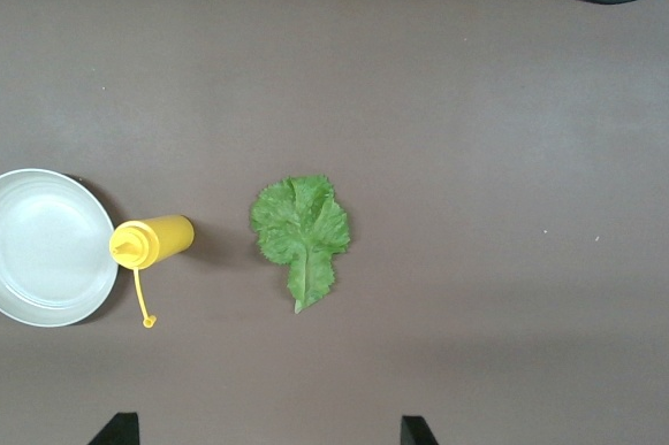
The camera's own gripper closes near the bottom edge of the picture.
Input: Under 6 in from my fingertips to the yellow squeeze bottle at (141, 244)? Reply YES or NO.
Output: NO
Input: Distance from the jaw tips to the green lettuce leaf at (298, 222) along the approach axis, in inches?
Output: About 15.3 in
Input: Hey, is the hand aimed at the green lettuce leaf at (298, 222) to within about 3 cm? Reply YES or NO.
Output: NO
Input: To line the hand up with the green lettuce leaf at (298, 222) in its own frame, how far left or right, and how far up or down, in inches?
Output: 0.4 in right and 2.6 in up
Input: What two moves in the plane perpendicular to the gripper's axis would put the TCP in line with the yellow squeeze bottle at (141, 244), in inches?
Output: 5.5 in left and 1.9 in up
